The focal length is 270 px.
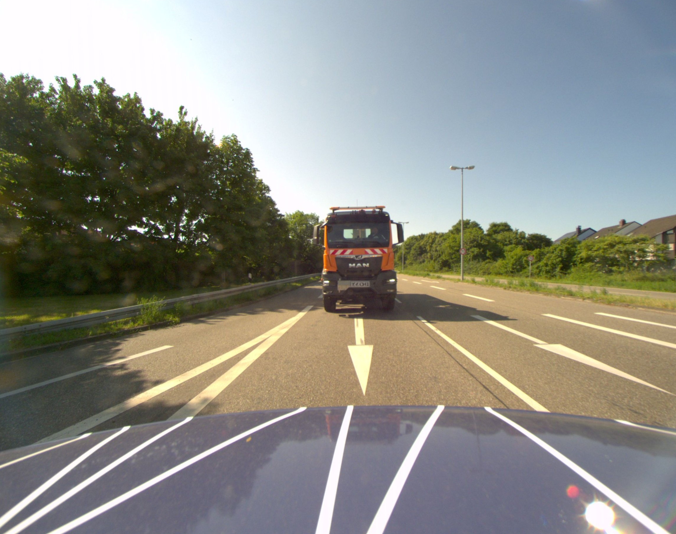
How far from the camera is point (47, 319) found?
8945mm

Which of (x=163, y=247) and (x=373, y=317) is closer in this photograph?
(x=373, y=317)

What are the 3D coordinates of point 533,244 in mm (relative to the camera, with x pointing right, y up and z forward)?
(42025, 4718, 55562)

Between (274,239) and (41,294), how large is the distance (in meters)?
16.8

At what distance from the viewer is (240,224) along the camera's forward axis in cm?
2239

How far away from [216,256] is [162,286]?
4053 mm

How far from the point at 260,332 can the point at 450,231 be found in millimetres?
63510

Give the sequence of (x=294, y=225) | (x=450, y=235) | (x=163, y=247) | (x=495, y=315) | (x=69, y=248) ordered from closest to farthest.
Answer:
1. (x=495, y=315)
2. (x=69, y=248)
3. (x=163, y=247)
4. (x=294, y=225)
5. (x=450, y=235)

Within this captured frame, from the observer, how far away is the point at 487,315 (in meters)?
8.49

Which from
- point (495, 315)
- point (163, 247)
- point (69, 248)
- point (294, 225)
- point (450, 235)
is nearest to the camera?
point (495, 315)

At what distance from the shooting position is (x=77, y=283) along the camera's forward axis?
16.3 metres

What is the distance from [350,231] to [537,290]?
33.1 ft

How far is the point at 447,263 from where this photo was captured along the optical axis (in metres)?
70.4

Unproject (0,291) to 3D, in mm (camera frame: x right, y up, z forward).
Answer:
(-17546, -1290, 14884)

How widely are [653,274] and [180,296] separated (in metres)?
39.2

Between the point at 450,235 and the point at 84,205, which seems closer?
the point at 84,205

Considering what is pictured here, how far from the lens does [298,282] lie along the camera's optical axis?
26113 mm

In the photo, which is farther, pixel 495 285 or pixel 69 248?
pixel 495 285

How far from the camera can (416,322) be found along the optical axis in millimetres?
7761

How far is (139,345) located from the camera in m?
6.53

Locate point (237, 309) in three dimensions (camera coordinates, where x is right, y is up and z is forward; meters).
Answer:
(-4.13, -1.78, 11.33)

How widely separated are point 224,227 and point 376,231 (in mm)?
12775

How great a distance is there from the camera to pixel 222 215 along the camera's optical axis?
20281 millimetres
